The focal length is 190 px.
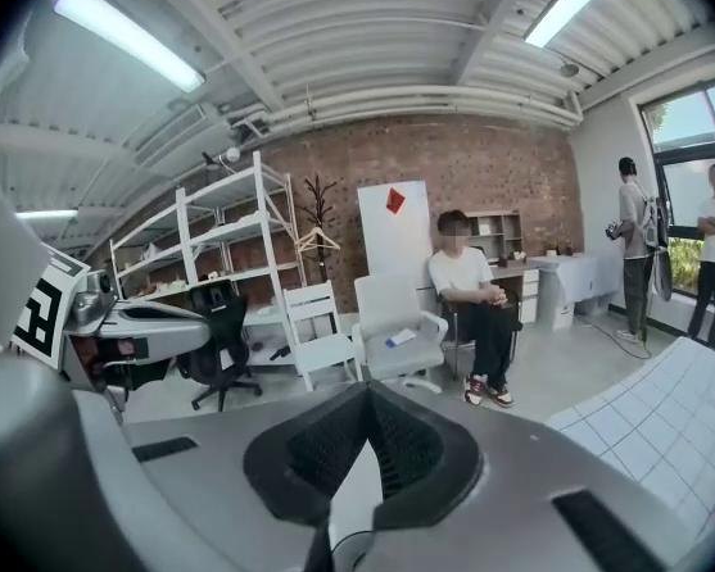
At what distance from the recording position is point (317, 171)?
193.8 cm

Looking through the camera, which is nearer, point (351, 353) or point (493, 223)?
point (351, 353)

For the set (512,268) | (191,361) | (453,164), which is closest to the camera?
(191,361)

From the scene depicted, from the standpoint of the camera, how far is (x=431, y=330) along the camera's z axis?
1.390m

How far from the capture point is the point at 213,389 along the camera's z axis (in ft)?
4.464

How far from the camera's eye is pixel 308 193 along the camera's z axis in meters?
1.998

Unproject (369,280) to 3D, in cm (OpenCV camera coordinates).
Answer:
(8.4, -4.2, 142.2)

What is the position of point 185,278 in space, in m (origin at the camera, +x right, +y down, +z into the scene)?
(-2.408, -0.107, 2.238)

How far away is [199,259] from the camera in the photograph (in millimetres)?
2228

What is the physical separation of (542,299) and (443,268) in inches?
55.36

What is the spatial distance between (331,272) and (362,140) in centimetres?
150.2

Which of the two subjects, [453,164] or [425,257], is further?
[453,164]

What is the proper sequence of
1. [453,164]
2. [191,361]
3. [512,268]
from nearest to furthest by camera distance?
1. [191,361]
2. [512,268]
3. [453,164]

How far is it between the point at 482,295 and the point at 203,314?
5.337ft

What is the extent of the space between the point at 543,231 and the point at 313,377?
122.14 inches

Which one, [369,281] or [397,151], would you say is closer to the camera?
[369,281]

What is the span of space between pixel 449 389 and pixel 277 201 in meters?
2.424

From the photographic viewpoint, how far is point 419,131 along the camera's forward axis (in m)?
1.748

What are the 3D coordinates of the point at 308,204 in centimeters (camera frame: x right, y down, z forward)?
(-53.9, -89.4, 202.7)

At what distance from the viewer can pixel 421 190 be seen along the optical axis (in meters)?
1.339

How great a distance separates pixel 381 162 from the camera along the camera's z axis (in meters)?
1.863

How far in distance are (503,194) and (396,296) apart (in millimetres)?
1827

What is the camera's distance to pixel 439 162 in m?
1.800
